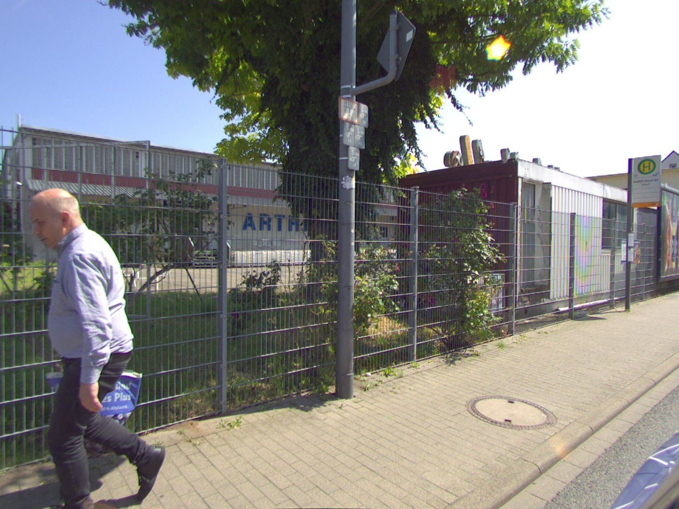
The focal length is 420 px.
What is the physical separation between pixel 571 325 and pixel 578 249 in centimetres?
293

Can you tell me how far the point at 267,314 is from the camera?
7532 millimetres

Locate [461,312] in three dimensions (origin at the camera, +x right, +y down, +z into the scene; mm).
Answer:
(1702, 788, 5995)

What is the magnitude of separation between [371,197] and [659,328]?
5.60 meters

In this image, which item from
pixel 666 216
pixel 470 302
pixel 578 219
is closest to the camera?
pixel 470 302

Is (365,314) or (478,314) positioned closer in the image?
(478,314)

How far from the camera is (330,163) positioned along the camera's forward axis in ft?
25.6

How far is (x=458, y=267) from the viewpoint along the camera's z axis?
5.84m

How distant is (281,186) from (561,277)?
244 inches

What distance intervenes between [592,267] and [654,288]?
419cm

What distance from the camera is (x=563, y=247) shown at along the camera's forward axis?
9402mm

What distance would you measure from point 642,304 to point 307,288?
9779 mm

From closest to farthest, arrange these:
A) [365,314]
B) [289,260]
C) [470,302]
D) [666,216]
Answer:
1. [289,260]
2. [470,302]
3. [365,314]
4. [666,216]

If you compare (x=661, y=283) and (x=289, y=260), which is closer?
(x=289, y=260)

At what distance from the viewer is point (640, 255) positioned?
11387 mm

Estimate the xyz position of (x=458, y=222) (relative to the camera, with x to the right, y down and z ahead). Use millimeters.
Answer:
(1612, -416, 5800)

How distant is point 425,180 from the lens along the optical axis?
965 centimetres

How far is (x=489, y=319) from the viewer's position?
22.9 ft

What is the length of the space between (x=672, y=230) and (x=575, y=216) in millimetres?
7565

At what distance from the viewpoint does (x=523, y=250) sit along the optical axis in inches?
319

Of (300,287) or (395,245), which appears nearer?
(300,287)

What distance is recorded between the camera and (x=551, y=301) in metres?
8.26

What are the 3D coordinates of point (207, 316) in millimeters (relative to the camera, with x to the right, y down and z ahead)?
(-2438, 1091, 7686)
